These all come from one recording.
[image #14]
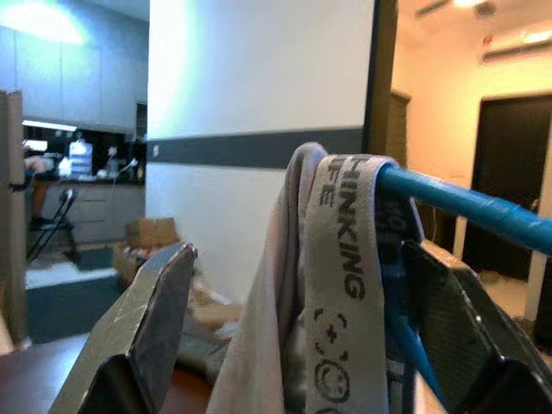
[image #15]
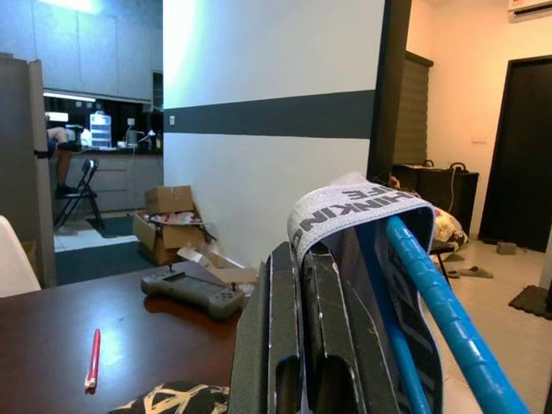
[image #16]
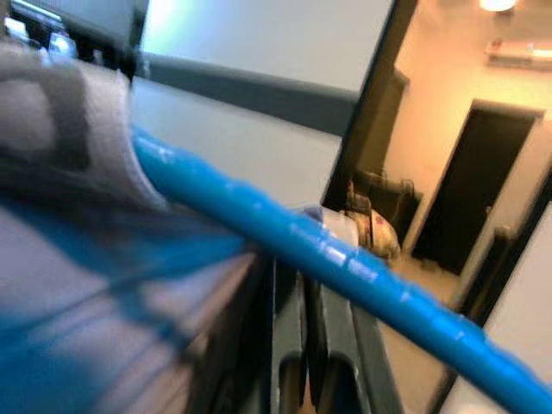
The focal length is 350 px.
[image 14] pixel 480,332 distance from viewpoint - 2.7 inches
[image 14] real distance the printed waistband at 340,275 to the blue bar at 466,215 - 1.4 inches
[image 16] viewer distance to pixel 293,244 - 2.6 inches
